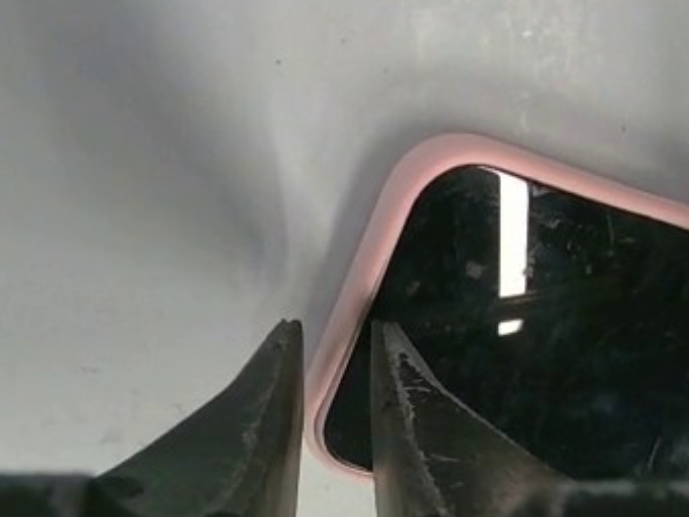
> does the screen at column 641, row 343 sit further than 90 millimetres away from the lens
Yes
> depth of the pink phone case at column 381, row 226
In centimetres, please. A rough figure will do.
14 centimetres
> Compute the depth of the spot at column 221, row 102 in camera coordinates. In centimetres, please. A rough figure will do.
14 centimetres
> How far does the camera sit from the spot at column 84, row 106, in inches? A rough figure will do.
5 inches
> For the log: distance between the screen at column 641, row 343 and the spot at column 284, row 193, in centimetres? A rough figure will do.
8 centimetres
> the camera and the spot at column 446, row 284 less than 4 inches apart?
No
